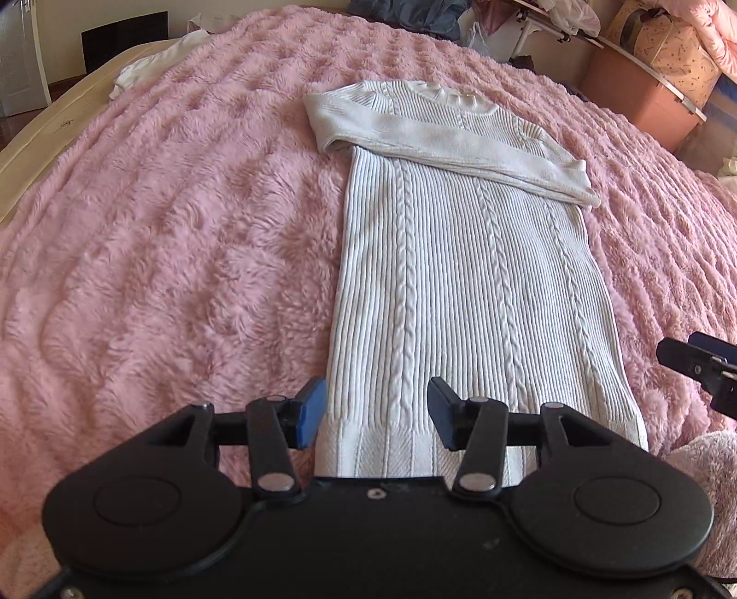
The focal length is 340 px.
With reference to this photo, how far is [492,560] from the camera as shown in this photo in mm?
41

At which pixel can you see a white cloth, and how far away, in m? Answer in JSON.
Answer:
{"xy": [152, 69], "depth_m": 0.504}

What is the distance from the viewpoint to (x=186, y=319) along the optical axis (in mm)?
225

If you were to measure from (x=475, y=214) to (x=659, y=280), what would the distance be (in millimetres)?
315

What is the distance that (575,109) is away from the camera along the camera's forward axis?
0.716 metres

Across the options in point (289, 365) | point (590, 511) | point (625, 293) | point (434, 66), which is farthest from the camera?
point (434, 66)

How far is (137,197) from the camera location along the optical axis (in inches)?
10.58

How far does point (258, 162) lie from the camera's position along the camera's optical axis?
321 millimetres

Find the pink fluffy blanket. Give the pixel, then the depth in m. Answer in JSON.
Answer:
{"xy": [161, 254], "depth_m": 0.243}

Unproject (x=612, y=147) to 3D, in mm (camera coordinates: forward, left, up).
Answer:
(628, -566, 367)

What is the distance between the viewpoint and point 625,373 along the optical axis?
283mm

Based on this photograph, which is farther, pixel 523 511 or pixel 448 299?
pixel 448 299

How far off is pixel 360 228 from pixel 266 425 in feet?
0.802

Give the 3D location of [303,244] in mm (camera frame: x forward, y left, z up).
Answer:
(290, 64, 47)

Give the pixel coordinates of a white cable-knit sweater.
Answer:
[460, 276]

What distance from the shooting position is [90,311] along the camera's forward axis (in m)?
0.202

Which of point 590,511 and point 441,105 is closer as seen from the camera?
point 590,511

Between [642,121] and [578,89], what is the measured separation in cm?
51.3

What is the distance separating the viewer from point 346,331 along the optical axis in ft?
0.809

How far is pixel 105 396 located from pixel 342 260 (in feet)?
0.709
